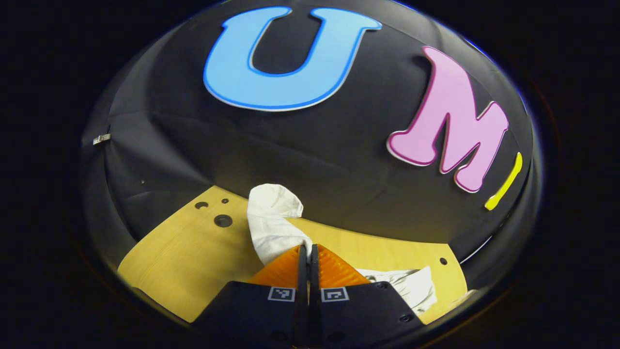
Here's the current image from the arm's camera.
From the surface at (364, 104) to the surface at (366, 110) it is 1.3 cm.
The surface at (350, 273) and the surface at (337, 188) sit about 27.3 cm from each other.
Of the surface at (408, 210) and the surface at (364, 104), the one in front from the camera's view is the surface at (364, 104).
